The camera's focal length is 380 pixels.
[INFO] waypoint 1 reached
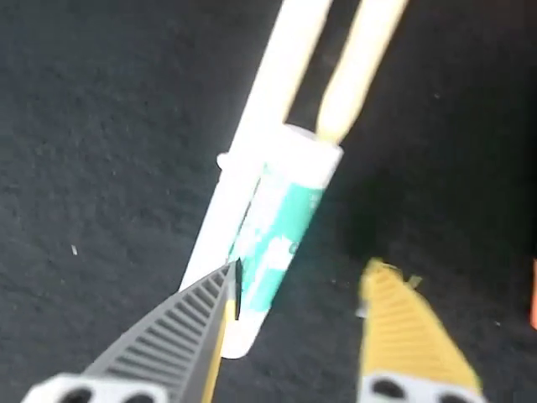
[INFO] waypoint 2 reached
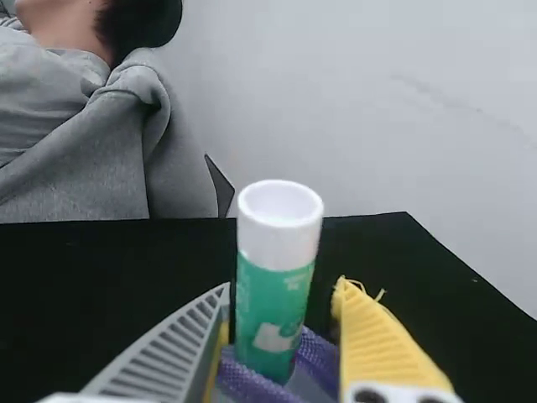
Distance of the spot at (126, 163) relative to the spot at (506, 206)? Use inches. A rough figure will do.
23

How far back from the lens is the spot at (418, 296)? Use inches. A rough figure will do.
19

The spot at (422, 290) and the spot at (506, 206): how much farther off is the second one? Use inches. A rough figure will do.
5

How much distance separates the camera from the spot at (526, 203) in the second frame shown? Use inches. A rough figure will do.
24

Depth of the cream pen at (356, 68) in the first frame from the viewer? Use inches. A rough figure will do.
4

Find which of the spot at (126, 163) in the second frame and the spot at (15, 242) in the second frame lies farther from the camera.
spot at (126, 163) in the second frame

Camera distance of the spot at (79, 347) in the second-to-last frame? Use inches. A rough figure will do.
6

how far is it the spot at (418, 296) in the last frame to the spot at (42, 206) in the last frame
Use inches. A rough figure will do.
19

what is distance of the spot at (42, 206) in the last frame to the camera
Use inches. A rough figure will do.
18

